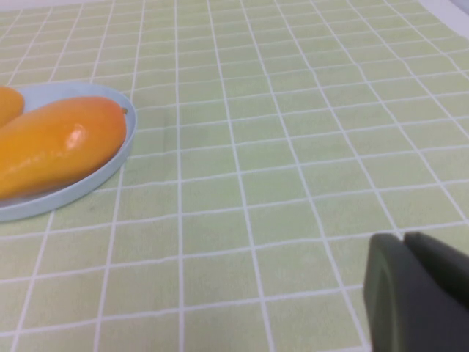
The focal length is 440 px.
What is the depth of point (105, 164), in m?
0.374
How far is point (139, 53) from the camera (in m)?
0.579
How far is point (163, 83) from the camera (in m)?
0.510
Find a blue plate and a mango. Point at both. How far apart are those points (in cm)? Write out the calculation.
Blue plate: pixel (38, 95), depth ≈ 47.8 cm
Mango: pixel (59, 142), depth ≈ 34.1 cm
Offset across the image ≈ 9.9 cm
Depth offset = 47.8 - 34.1 = 13.7 cm
Total distance = sqrt(offset across the image^2 + depth offset^2) = sqrt(9.9^2 + 13.7^2) = 16.9 cm
